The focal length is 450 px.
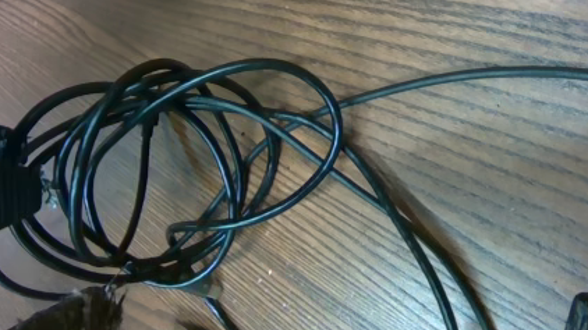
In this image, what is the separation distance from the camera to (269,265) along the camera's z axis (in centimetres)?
26.0

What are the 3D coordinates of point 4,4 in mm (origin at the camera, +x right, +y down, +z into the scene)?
(-236, -132, 396)

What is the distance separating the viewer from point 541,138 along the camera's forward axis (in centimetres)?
16.2

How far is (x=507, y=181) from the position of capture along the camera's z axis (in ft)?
0.565

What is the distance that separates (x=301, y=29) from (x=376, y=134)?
6.5 cm

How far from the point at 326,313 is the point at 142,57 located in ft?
0.637

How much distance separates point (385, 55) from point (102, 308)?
0.491ft

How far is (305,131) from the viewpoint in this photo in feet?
0.753

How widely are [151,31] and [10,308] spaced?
0.355 meters

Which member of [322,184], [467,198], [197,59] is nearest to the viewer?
[467,198]

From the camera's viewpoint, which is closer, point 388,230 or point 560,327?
point 560,327

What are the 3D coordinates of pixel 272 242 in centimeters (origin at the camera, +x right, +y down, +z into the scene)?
(-1.1, 4.3, 25.6)

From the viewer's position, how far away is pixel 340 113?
8.09 inches

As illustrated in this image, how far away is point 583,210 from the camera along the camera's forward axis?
0.516 ft

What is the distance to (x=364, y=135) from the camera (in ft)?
0.686

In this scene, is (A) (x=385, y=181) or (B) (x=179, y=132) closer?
(A) (x=385, y=181)

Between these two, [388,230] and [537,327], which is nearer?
[537,327]

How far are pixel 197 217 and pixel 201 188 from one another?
0.065ft

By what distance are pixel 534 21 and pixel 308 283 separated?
0.167 m

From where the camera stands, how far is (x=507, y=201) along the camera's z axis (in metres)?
0.173

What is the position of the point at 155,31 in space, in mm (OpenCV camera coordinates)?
(-84, -83, 287)

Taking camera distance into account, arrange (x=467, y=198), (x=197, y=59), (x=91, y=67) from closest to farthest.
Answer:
(x=467, y=198) < (x=197, y=59) < (x=91, y=67)

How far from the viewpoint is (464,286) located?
7.44 inches
